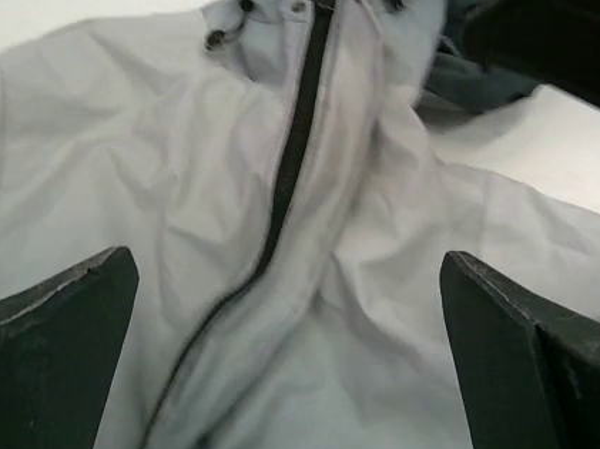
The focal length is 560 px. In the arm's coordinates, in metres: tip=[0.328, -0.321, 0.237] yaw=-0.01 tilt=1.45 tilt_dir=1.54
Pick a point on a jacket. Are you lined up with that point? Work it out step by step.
Jacket: at (245, 140)
Where the gripper would land, going straight down: (230, 409)
Offset right in the image ≈ -0.005 m (measured in the arm's xy plane; from this camera angle, the point appears right of the landing spot)
Offset up in the image ≈ 0.166 m
Image right, in the arm's axes = (cos(yaw), sin(yaw)) = (cos(-0.01), sin(-0.01)) = (1.000, -0.010)
Image up, in the arm's axes = (-sin(yaw), cos(yaw)) = (0.010, 1.000)
Move = offset right × image right + offset up × image up = -0.005 × (1.000, -0.010) + 0.166 × (0.010, 1.000) = (-0.003, 0.166) m
Target = tip + move = (0.328, -0.321) + (-0.003, 0.166) = (0.325, -0.155) m
Distance to move = √((-0.003)² + 0.166²) = 0.166 m
Lined up (within 0.02 m)? 0.166 ≥ 0.02, so no
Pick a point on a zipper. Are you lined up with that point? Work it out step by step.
Zipper: at (308, 86)
Where the gripper would land, going straight down: (230, 409)
Offset right in the image ≈ 0.032 m
Offset up in the image ≈ 0.197 m
Image right, in the arm's axes = (cos(yaw), sin(yaw)) = (cos(-0.01), sin(-0.01)) = (1.000, -0.010)
Image up, in the arm's axes = (-sin(yaw), cos(yaw)) = (0.010, 1.000)
Move = offset right × image right + offset up × image up = 0.032 × (1.000, -0.010) + 0.197 × (0.010, 1.000) = (0.034, 0.197) m
Target = tip + move = (0.328, -0.321) + (0.034, 0.197) = (0.362, -0.124) m
Distance to move = √(0.034² + 0.197²) = 0.200 m
Lined up (within 0.02 m)? 0.200 ≥ 0.02, so no
